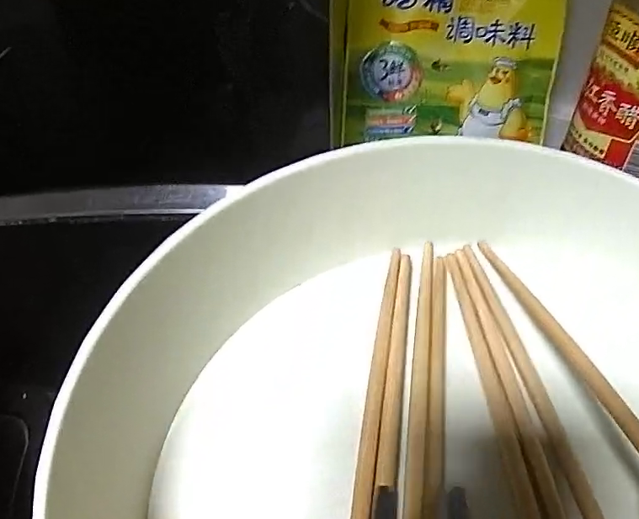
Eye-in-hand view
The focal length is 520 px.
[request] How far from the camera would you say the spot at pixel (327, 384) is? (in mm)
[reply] 198mm, roughly.
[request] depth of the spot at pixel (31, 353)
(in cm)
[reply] 25.0cm from the camera.
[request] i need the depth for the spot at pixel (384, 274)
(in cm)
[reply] Looks like 23.3cm.
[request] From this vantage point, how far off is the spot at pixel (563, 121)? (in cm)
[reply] It's about 30.0cm away.
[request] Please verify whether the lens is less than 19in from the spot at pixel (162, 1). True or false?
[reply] True.
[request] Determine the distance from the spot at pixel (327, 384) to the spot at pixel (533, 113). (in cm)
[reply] I'd say 21.1cm.
